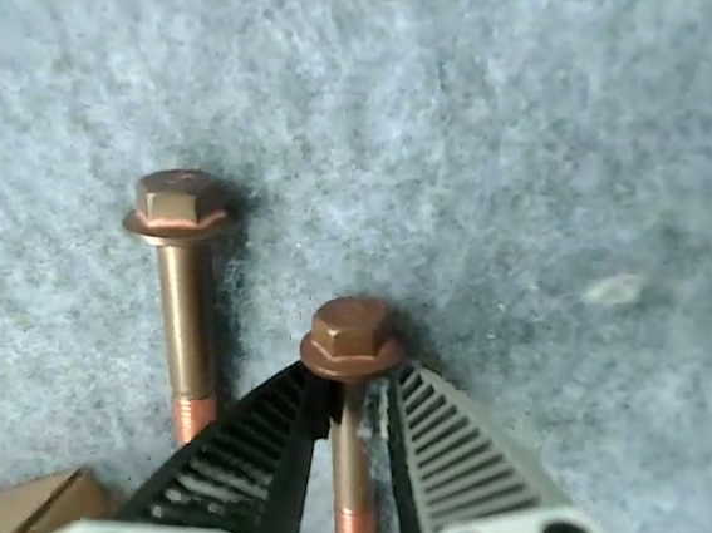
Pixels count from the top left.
Relative to the camera, the bolt at pixel (350, 343) sits at a depth of 10 cm.
Relative to the camera, pixel (75, 207) sits at a depth of 12 cm.
Relative to the camera, pixel (117, 62) sits at a depth of 11 cm.
Relative to the camera, pixel (283, 93) sits at a depth of 10 cm.
Relative to the camera, pixel (312, 47) sits at a depth of 10 cm.
